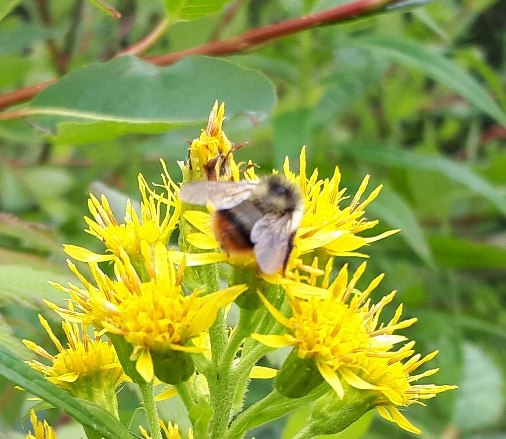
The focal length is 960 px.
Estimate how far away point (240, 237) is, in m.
0.114
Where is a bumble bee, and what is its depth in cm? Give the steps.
Position in the image: (253, 216)
Opposite edges: (185, 185), (293, 236)
Apparent size = √((293 − 185)² + (236 − 185)²) = 119 px
Actual size ≈ 1.5 cm
Distance = focal length × actual size / apparent size = 960 × 1.5 / 119 = 12.1 cm
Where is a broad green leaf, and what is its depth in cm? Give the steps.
Position in the image: (147, 96)
Opposite edges: (32, 111), (271, 84)
Apparent size = √((271 − 32)² + (111 − 84)²) = 241 px
Actual size ≈ 3.4 cm
Distance = focal length × actual size / apparent size = 960 × 3.4 / 241 = 13.5 cm
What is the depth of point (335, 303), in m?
0.120
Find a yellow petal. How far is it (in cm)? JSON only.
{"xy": [196, 258], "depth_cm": 11.2}
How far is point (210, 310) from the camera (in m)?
0.108
